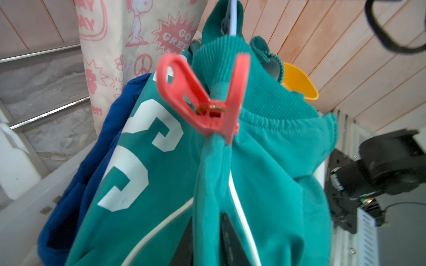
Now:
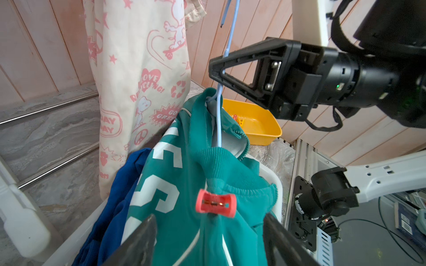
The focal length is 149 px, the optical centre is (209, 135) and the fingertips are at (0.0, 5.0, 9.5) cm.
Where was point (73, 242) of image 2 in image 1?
[55, 182]
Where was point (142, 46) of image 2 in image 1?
out of view
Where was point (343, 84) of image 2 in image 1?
out of view
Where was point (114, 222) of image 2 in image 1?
[104, 161]
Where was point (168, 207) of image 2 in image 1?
[168, 145]
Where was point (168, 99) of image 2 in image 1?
[178, 2]
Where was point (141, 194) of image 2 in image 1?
[135, 120]
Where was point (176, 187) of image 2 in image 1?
[181, 126]
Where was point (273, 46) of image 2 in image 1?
out of view
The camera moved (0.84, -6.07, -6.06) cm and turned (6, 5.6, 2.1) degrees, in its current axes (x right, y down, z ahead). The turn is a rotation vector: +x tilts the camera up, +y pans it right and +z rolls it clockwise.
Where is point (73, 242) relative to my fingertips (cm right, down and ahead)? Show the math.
Match in image 1: (55, 182)
Lens distortion: small
Corrected for the turn = (55, 182) rotated by (-6, -5.6, -2.1) degrees = (15, 214)
Disparity in x = 15 - 73 = -58 px
Pixels from centre = 15 - 209 = -194 px
Depth = (focal length × move right - pixels from centre × move ahead) / disparity = (149 × 0.84 - (-194) × (-6.06)) / (-58) = (125.16 - 1175.64) / (-58) = -1050.48 / (-58) = 18.1 cm
Right of the camera ≈ -16.5 cm
Down from the camera ≈ 12.2 cm
Offset = (right, down, depth) - fingertips = (-16.5, 12.2, 18.1) - (0.0, 5.0, 9.5) = (-16.5, 7.2, 8.6) cm
Between the fingers? no
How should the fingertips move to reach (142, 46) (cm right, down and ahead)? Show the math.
Match in image 1: out of view, so can't triangulate
Depth ≈ 13.6 cm
Right of the camera ≈ -6.1 cm
Down from the camera ≈ -7.6 cm
Offset = (right, down, depth) - fingertips = (-6.1, -7.6, 13.6) - (0.0, 5.0, 9.5) = (-6.1, -12.6, 4.1) cm
Between the fingers? no
